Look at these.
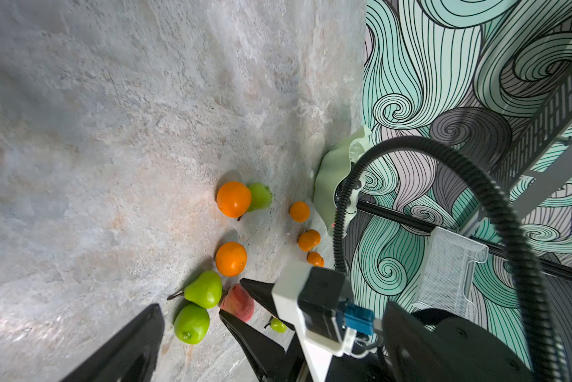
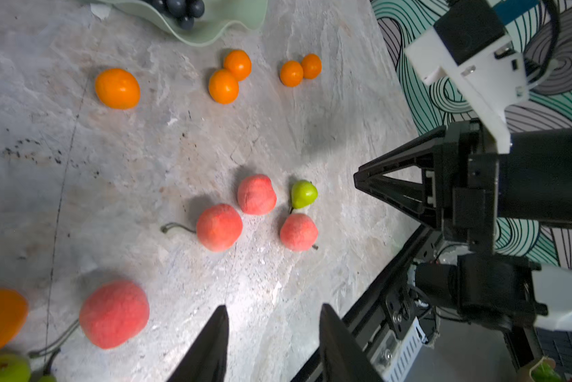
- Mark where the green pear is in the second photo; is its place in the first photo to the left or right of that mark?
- Left
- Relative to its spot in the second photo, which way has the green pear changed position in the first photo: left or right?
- Left
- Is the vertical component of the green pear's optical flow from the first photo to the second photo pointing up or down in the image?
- Up
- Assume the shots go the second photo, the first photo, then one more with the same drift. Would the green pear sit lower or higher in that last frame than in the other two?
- Lower
